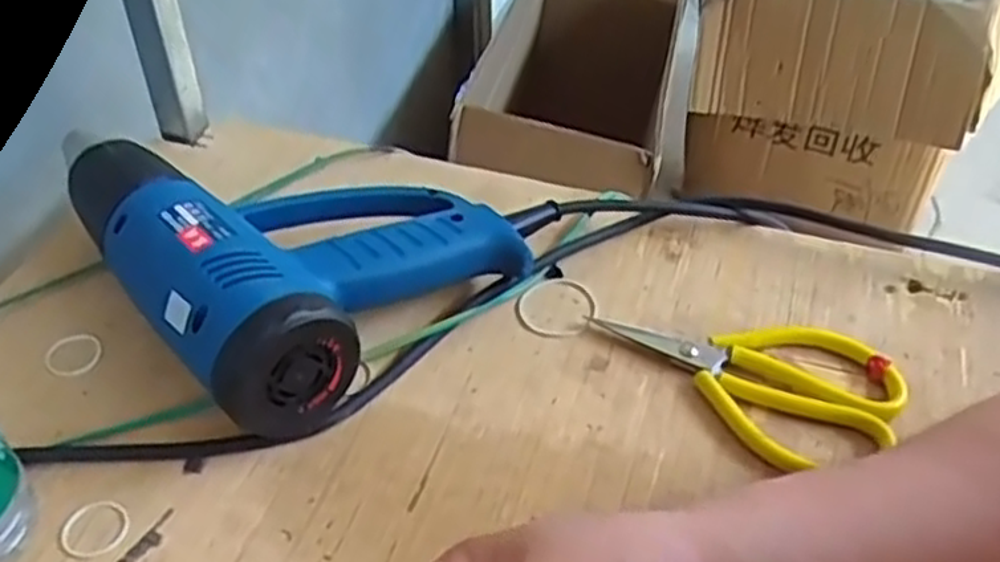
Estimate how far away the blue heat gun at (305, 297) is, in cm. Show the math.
Edge pixels: (66, 141), (557, 216)
Physical size ≈ 28.8 cm
Size in the image = √((557 − 66)² + (216 − 141)²) = 497 px
Focal length ≈ 890 px
Distance = focal length × physical size / size in the image = 890 × 28.8 / 497 = 51.6 cm
